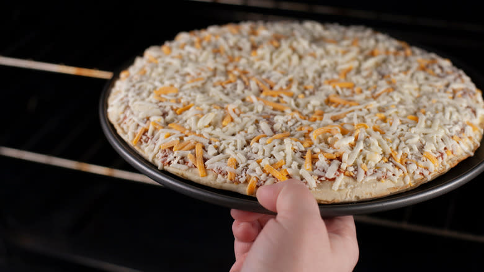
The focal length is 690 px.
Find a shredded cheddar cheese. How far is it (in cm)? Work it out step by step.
Location: (200, 159)
Edges: (198, 143), (202, 176)
Size in pixels = sqrt((202 - 198)^2 + (176 - 143)^2) = 33 px
Physical size: about 2.3 cm
Depth = focal length * physical size / size in pixels = 690 * 2.3 / 33 = 48.1 cm
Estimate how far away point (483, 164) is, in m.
0.477
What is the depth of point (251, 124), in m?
0.507
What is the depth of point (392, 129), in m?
0.498
